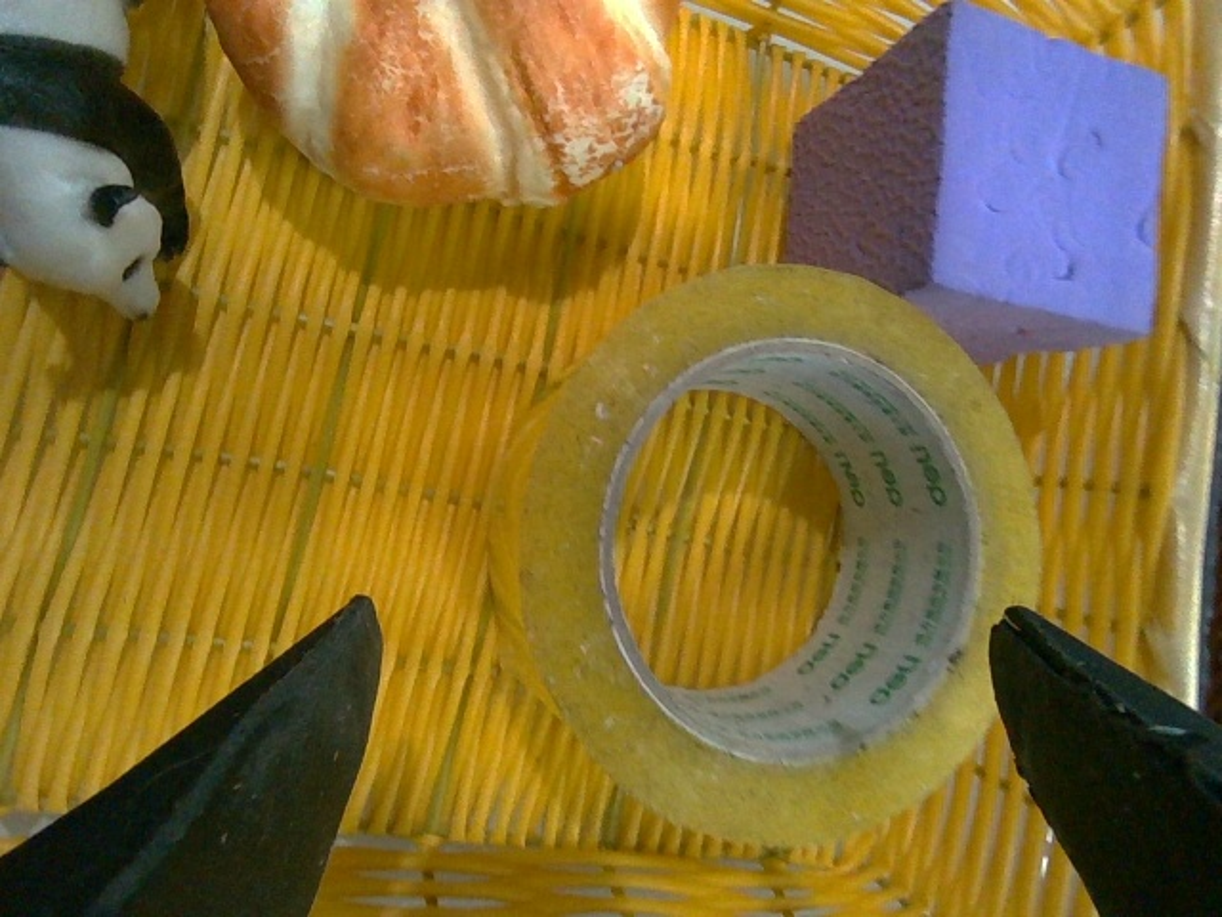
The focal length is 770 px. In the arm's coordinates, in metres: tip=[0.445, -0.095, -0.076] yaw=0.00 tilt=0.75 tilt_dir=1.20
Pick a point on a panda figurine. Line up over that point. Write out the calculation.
Panda figurine: at (86, 182)
Going straight down, the gripper lands at: (594, 621)
Gap right in the picture ≈ -0.088 m
Gap up in the picture ≈ 0.071 m
Picture right, in the arm's axes = (cos(yaw), sin(yaw)) = (cos(0.00), sin(0.00)) = (1.000, 0.000)
Picture up, in the arm's axes = (-sin(yaw), cos(yaw)) = (0.000, 1.000)
Move = gap right × picture right + gap up × picture up = -0.088 × (1.000, 0.000) + 0.071 × (0.000, 1.000) = (-0.088, 0.071) m
Target = tip + move = (0.445, -0.095) + (-0.088, 0.071) = (0.357, -0.024) m
Length of the move = √((-0.088)² + 0.071²) = 0.113 m
Lined up already (within 0.02 m)? 0.113 ≥ 0.02, so no
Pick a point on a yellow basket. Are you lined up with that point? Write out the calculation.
Yellow basket: at (230, 497)
Going straight down, the gripper lands at: (594, 621)
Gap right in the picture ≈ -0.066 m
Gap up in the picture ≈ 0.024 m
Picture right, in the arm's axes = (cos(yaw), sin(yaw)) = (cos(0.00), sin(0.00)) = (1.000, 0.000)
Picture up, in the arm's axes = (-sin(yaw), cos(yaw)) = (0.000, 1.000)
Move = gap right × picture right + gap up × picture up = -0.066 × (1.000, 0.000) + 0.024 × (0.000, 1.000) = (-0.066, 0.024) m
Target = tip + move = (0.445, -0.095) + (-0.066, 0.024) = (0.379, -0.071) m
Length of the move = √((-0.066)² + 0.024²) = 0.070 m
Lined up (within 0.02 m)? 0.070 ≥ 0.02, so no
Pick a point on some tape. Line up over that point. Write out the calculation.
Tape: at (554, 574)
Going straight down, the gripper lands at: (594, 621)
Gap right in the picture ≈ -0.007 m
Gap up in the picture ≈ 0.008 m
Picture right, in the arm's axes = (cos(yaw), sin(yaw)) = (cos(0.00), sin(0.00)) = (1.000, 0.000)
Picture up, in the arm's axes = (-sin(yaw), cos(yaw)) = (0.000, 1.000)
Move = gap right × picture right + gap up × picture up = -0.007 × (1.000, 0.000) + 0.008 × (0.000, 1.000) = (-0.007, 0.008) m
Target = tip + move = (0.445, -0.095) + (-0.007, 0.008) = (0.438, -0.087) m
Length of the move = √((-0.007)² + 0.008²) = 0.011 m
Lined up already (within 0.02 m)? 0.011 < 0.02, so yes
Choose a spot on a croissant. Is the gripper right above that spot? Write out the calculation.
Croissant: at (449, 86)
Going straight down, the gripper lands at: (594, 621)
Gap right in the picture ≈ -0.030 m
Gap up in the picture ≈ 0.096 m
Picture right, in the arm's axes = (cos(yaw), sin(yaw)) = (cos(0.00), sin(0.00)) = (1.000, 0.000)
Picture up, in the arm's axes = (-sin(yaw), cos(yaw)) = (0.000, 1.000)
Move = gap right × picture right + gap up × picture up = -0.030 × (1.000, 0.000) + 0.096 × (0.000, 1.000) = (-0.030, 0.096) m
Target = tip + move = (0.445, -0.095) + (-0.030, 0.096) = (0.415, 0.001) m
Length of the move = √((-0.030)² + 0.096²) = 0.101 m
Lined up (within 0.02 m)? 0.101 ≥ 0.02, so no
